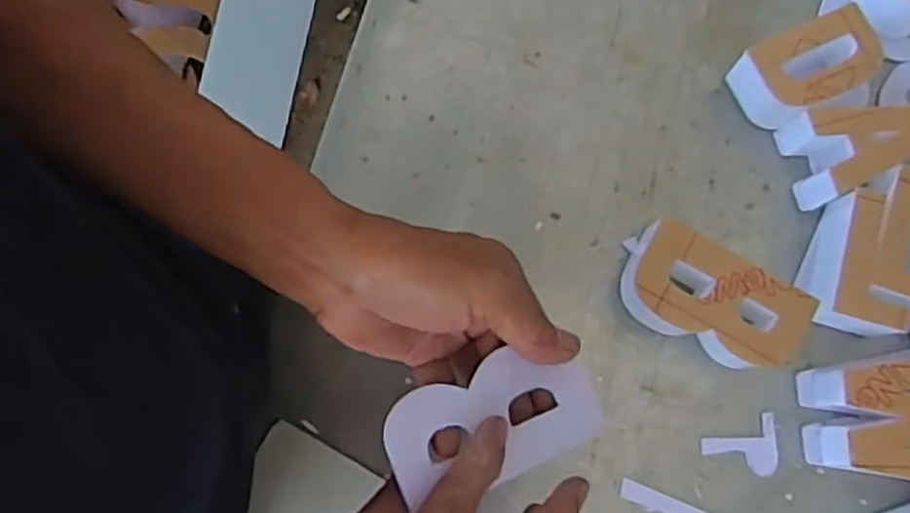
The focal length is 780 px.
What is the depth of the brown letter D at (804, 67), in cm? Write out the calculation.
Edges: (737, 102), (880, 43)
Real span ~ 10.5 cm
Span in pixels = sqrt((880 - 737)**2 + (102 - 43)**2) = 155 px
Distance from the camera = focal length * real span / span in pixels = 780 * 10.5 / 155 = 52.8 cm
